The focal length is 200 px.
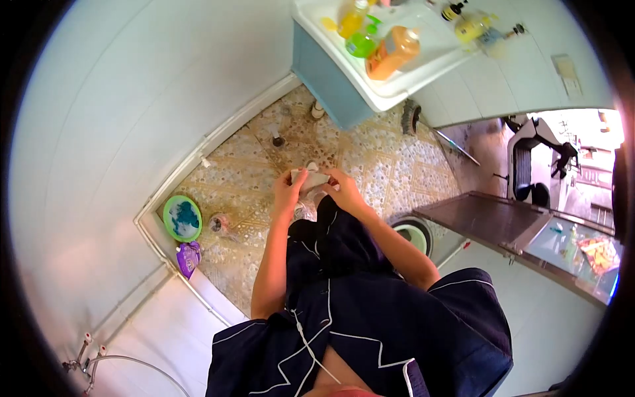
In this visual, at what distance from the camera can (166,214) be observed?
3.791 feet

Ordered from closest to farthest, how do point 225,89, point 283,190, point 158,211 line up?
point 283,190 < point 225,89 < point 158,211

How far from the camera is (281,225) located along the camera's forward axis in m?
0.45

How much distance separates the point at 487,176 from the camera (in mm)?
1465

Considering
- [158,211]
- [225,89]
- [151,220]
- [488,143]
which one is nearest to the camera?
[225,89]

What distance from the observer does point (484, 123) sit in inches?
53.91

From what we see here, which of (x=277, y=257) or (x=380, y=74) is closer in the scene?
(x=277, y=257)

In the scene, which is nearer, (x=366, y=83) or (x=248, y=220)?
(x=366, y=83)

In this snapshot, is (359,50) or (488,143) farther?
(488,143)

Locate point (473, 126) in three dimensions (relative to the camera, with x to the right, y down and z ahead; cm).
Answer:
(143.3, -62.7, 138.6)

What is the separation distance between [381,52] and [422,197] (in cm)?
128.2

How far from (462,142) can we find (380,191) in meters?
0.89

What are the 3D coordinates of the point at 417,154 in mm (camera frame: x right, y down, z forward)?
(759, -306, 1409)

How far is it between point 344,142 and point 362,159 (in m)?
0.17

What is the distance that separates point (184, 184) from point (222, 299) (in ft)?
3.07

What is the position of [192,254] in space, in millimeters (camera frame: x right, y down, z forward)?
(-884, 424, 1184)

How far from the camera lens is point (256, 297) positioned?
0.38m

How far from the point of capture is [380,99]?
20.26 inches

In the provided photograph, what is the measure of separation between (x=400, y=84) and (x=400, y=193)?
3.395 feet

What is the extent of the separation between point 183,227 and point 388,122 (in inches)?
65.25

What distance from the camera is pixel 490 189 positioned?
148.3 centimetres

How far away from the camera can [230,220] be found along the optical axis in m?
1.35

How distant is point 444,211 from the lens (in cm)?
146.2
